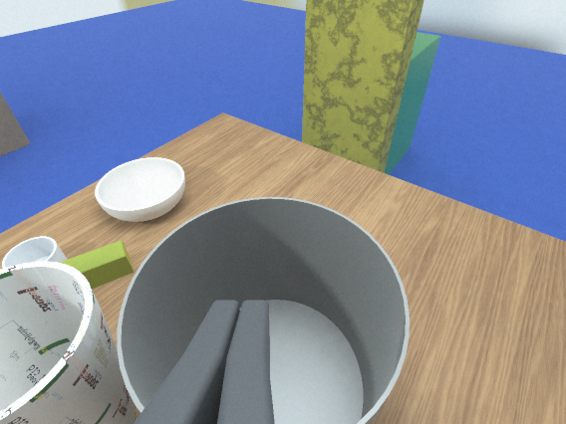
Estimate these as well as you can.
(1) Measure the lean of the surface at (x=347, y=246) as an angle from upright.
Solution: About 1°.
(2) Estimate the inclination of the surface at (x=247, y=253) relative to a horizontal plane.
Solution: About 89°.
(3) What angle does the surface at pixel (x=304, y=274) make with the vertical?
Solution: About 2°.
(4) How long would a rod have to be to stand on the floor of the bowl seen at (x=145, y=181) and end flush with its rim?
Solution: About 29 mm.
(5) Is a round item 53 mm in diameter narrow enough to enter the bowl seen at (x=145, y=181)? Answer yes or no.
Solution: Yes.
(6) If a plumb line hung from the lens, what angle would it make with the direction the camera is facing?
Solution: About 46°.
